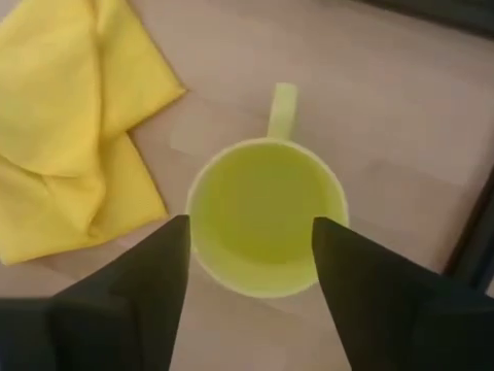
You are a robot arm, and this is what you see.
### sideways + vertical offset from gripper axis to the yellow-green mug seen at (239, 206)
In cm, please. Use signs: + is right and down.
(0.3, 3.2)

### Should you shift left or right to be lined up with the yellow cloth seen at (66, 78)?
left

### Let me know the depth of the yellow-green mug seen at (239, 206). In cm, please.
21.5

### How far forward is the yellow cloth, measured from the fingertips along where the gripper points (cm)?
18.1

